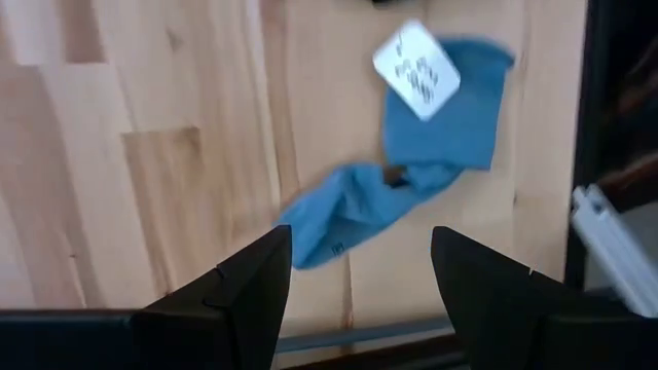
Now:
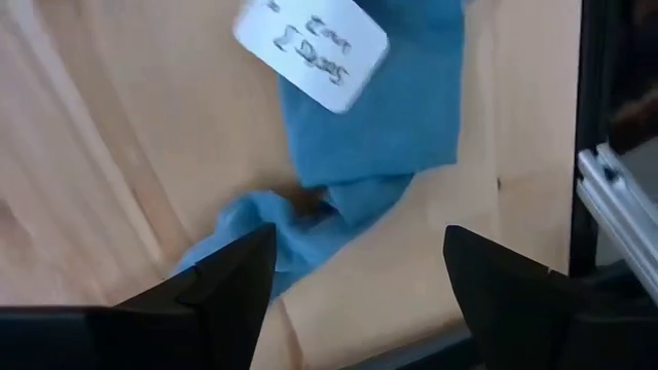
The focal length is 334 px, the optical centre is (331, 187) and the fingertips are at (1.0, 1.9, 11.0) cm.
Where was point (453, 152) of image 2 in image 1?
[489, 161]
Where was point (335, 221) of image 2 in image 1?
[409, 189]
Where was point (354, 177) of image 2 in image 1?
[426, 159]
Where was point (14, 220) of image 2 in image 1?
[199, 152]
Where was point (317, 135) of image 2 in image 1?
[409, 129]
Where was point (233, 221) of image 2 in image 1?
[337, 180]
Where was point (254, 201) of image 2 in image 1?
[353, 169]
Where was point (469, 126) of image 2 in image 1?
[500, 149]
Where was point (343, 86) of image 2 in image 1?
[428, 105]
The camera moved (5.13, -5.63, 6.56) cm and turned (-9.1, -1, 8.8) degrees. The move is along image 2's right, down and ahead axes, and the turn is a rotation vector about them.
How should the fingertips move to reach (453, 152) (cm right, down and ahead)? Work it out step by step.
In image 1: (489, 161)
Lens distortion: small
Corrected for the turn = (489, 161) rotated by (9.1, 1, -8.8) degrees = (491, 81)
Disparity in y = 81 - 152 = -71 px
Pixels from centre = 81 - 187 = -106 px
Depth = (focal length * move down - pixels from centre * move ahead) / disparity = (334 * (-5.63) - (-106) * 6.56) / (-71) = (-1880.42 - (-695.36)) / (-71) = -1185.06 / (-71) = 16.7 cm
Right of the camera = (x - centre x) * depth / focal length = (453 - 331) * 16.7 / 334 = 6.1 cm
Down from the camera = (y - centre y) * depth / focal length = (152 - 187) * 16.7 / 334 = -1.8 cm
Offset = (right, down, depth) - fingertips = (6.1, -1.8, 16.7) - (1.0, 1.9, 11.0) = (5.1, -3.7, 5.7) cm
Between the fingers? no
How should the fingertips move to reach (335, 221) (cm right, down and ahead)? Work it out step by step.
In image 1: (409, 189)
Lens distortion: small
Corrected for the turn = (409, 189) rotated by (9.1, 1, -8.8) degrees = (412, 123)
Disparity in y = 123 - 221 = -98 px
Pixels from centre = 123 - 187 = -64 px
Depth = (focal length * move down - pixels from centre * move ahead) / disparity = (334 * (-5.63) - (-64) * 6.56) / (-98) = (-1880.42 - (-419.84)) / (-98) = -1460.58 / (-98) = 14.9 cm
Right of the camera = (x - centre x) * depth / focal length = (335 - 331) * 14.9 / 334 = 0.2 cm
Down from the camera = (y - centre y) * depth / focal length = (221 - 187) * 14.9 / 334 = 1.5 cm
Offset = (right, down, depth) - fingertips = (0.2, 1.5, 14.9) - (1.0, 1.9, 11.0) = (-0.8, -0.4, 3.9) cm
Between the fingers? no
